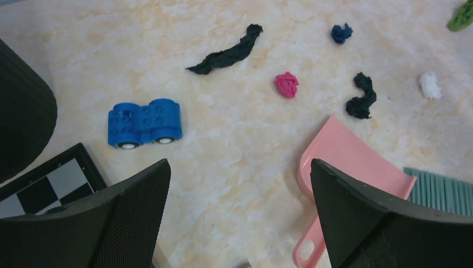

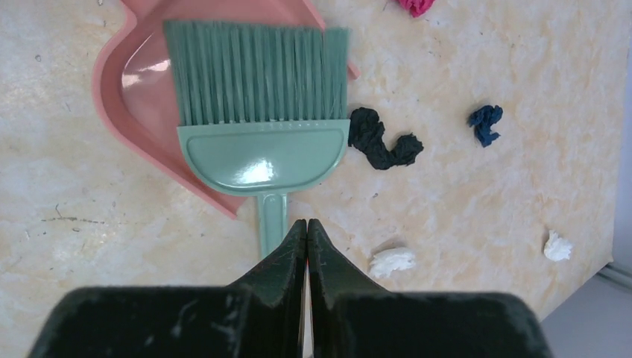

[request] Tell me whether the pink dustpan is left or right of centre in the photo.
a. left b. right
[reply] a
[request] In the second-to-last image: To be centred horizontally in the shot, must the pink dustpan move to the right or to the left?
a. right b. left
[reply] b
